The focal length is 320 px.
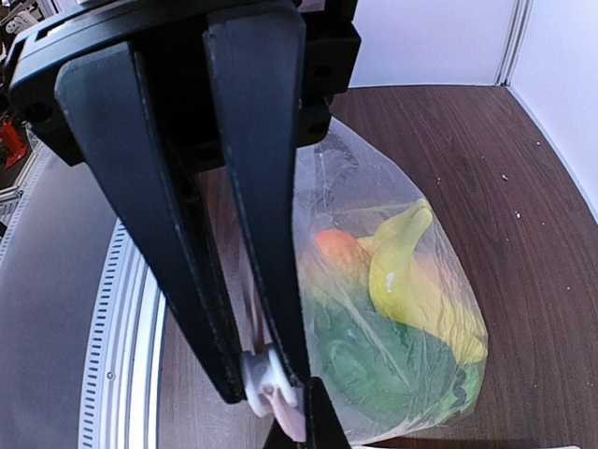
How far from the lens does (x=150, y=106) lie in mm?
51

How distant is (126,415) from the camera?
306 mm

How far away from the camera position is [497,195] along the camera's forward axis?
17.23 inches

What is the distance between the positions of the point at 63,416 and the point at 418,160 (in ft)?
2.221

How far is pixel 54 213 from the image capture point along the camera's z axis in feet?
1.696

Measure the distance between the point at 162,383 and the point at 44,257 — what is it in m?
0.361

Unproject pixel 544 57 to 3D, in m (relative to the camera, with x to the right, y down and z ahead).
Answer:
(0.516, -0.354, 0.479)

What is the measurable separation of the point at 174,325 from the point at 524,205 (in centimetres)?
54.8

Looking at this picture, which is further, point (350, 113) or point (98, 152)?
point (350, 113)

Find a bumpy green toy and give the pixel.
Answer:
(374,360)

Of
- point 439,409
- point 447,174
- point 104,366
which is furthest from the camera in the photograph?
point 447,174

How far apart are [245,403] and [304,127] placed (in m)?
0.323

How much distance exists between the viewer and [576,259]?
1.173 feet

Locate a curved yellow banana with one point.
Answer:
[404,271]

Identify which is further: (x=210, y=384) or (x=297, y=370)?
(x=210, y=384)

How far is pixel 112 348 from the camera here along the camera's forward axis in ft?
1.174

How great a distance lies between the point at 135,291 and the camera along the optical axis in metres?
0.406

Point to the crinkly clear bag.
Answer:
(348, 178)

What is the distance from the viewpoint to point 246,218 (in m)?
0.056

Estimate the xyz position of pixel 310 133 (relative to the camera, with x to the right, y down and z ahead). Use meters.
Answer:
(0.003, -0.032, 0.111)
